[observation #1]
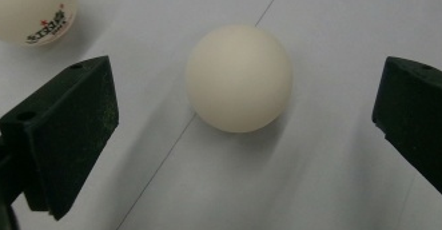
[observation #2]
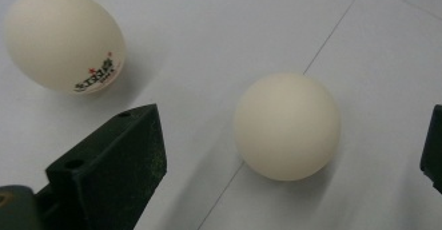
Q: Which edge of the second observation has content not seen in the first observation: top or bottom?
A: top
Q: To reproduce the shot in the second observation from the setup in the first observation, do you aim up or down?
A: up
